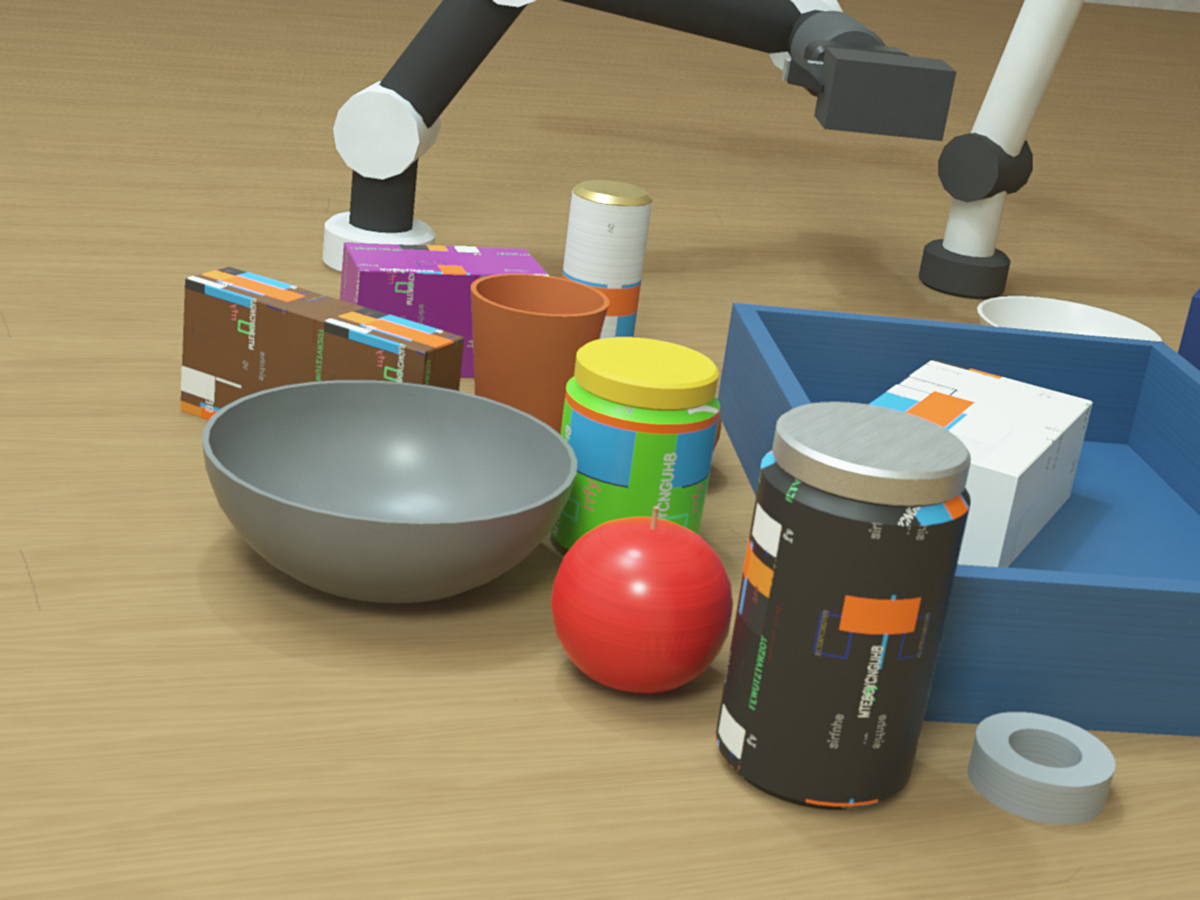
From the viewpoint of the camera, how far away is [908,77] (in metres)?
1.248

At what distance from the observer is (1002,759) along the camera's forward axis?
2.426 ft

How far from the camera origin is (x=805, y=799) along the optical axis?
713 millimetres

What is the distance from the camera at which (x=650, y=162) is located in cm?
187.6

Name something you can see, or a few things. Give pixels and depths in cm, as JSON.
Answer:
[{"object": "block", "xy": [885, 94], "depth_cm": 125.2}, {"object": "jar", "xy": [638, 434], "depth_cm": 87.6}]

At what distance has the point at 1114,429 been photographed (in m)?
1.186

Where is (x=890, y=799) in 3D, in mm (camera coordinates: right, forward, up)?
(123, 735, -148)

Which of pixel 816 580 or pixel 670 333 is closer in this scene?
pixel 816 580

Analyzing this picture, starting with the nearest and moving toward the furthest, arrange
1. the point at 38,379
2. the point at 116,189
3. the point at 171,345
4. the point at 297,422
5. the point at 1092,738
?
the point at 1092,738 → the point at 297,422 → the point at 38,379 → the point at 171,345 → the point at 116,189

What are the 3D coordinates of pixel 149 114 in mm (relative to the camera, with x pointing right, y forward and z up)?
(-467, 1792, 348)

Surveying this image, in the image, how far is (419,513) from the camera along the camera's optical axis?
3.041 ft

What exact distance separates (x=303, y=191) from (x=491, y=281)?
1.893 ft

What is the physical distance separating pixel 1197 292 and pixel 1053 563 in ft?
1.107

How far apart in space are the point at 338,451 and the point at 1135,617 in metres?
0.418

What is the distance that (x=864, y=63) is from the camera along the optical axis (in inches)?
48.86

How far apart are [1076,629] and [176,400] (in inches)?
21.99

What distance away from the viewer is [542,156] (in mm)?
1837

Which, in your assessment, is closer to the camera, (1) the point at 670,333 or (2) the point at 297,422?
(2) the point at 297,422
